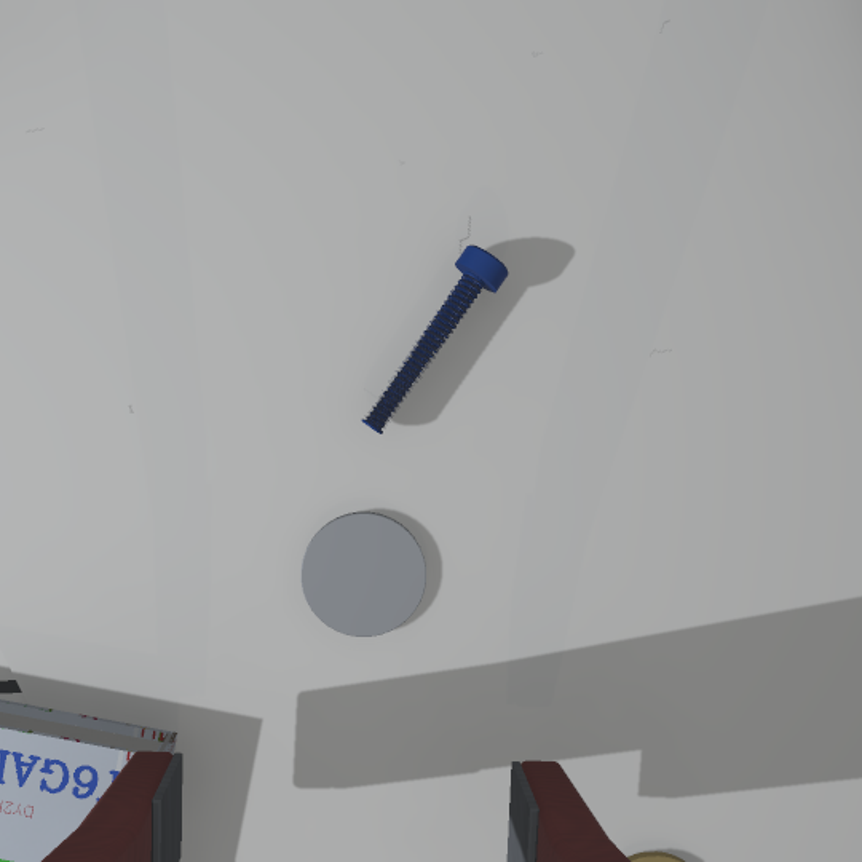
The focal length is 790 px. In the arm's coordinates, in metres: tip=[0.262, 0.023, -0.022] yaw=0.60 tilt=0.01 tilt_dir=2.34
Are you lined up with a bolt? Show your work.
Bolt: pixel (441, 328)
Going straight down, the gripper lands at: (347, 763)
Offset right in the image ≈ 0.015 m
Offset up in the image ≈ 0.087 m
Image right, in the arm's axes = (cos(yaw), sin(yaw)) = (cos(0.60), sin(0.60)) = (0.825, 0.565)
Image up, in the arm's axes = (-sin(yaw), cos(yaw)) = (-0.565, 0.825)
Move = offset right · image right + offset up · image up = 0.015 · (0.825, 0.565) + 0.087 · (-0.565, 0.825) = (-0.037, 0.080) m
Goal = tip + move = (0.262, 0.023) + (-0.037, 0.080) = (0.225, 0.103) m
Distance to move = √((-0.037)² + 0.080²) = 0.088 m
Lined up (within 0.02 m)? 0.088 ≥ 0.02, so no
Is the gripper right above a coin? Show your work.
Coin: pixel (363, 573)
Going straight down, the gripper lands at: (347, 763)
Offset right in the image ≈ 0.001 m
Offset up in the image ≈ 0.039 m
Image right, in the arm's axes = (cos(yaw), sin(yaw)) = (cos(0.60), sin(0.60)) = (0.825, 0.565)
Image up, in the arm's axes = (-sin(yaw), cos(yaw)) = (-0.565, 0.825)
Move = offset right · image right + offset up · image up = 0.001 · (0.825, 0.565) + 0.039 · (-0.565, 0.825) = (-0.021, 0.033) m
Goal = tip + move = (0.262, 0.023) + (-0.021, 0.033) = (0.241, 0.056) m
Distance to move = √((-0.021)² + 0.033²) = 0.039 m
Lined up (within 0.02 m)? 0.039 ≥ 0.02, so no
